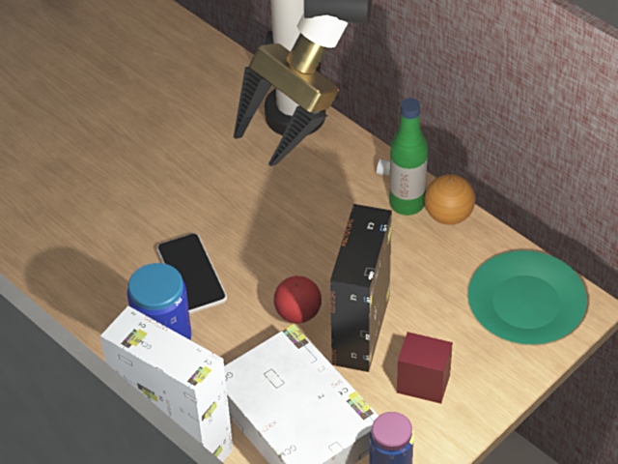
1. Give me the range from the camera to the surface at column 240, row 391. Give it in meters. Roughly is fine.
2.4 m, roughly.
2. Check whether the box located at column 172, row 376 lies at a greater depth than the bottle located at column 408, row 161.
no
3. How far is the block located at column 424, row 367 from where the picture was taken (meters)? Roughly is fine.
Estimated at 2.4 m.
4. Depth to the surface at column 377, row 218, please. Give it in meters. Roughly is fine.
2.4 m from the camera.
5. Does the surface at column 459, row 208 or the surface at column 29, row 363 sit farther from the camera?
Looks like the surface at column 459, row 208.
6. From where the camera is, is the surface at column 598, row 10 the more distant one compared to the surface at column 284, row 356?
yes
